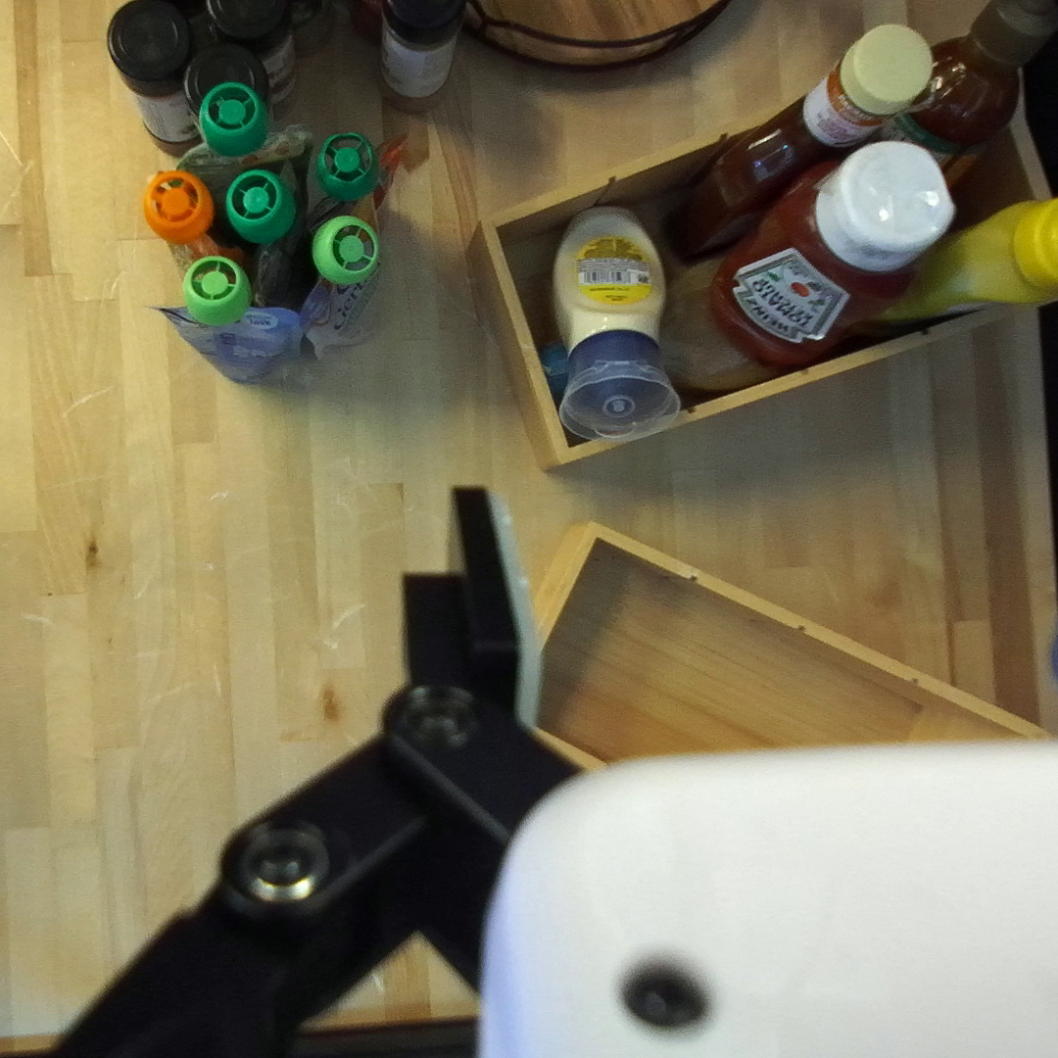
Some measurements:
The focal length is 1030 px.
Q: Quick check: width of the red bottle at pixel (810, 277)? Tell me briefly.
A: It measures about 0.071 metres.
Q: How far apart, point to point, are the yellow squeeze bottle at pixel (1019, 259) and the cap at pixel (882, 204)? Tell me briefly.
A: approx 0.085 metres
